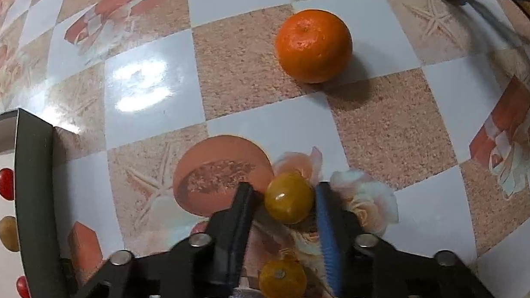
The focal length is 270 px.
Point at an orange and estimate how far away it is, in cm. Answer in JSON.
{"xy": [314, 45], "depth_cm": 11.6}
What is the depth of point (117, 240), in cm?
11.8
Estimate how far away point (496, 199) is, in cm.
12.4
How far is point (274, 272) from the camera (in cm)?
10.3
